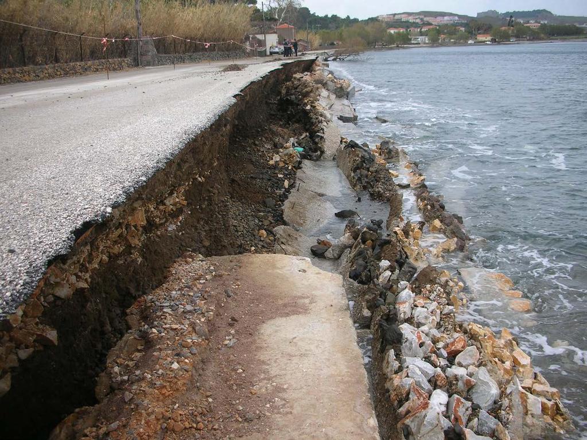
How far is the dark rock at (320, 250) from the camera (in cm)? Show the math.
Endpoints: (310, 248), (329, 248)
Physical size ~ 27.6 cm
Apparent size = 329 - 310 = 19 px
Focal length ~ 490 px
Depth = focal length * physical size / apparent size = 490 * 27.6 / 19 = 711.8 cm
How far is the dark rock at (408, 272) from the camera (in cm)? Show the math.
Endpoints: (413, 263), (401, 280)
Physical size ~ 26.4 cm
Apparent size = sqrt((413 - 401)**2 + (280 - 263)**2) = 21 px
Depth = focal length * physical size / apparent size = 490 * 26.4 / 21 = 616.0 cm
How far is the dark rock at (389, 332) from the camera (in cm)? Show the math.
Endpoints: (390, 322), (390, 345)
Physical size ~ 21.2 cm
Apparent size = 345 - 322 = 23 px
Depth = focal length * physical size / apparent size = 490 * 21.2 / 23 = 451.7 cm
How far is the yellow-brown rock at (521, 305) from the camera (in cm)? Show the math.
Endpoints: (509, 305), (531, 305)
Physical size ~ 28.7 cm
Apparent size = 531 - 509 = 22 px
Depth = focal length * physical size / apparent size = 490 * 28.7 / 22 = 639.2 cm
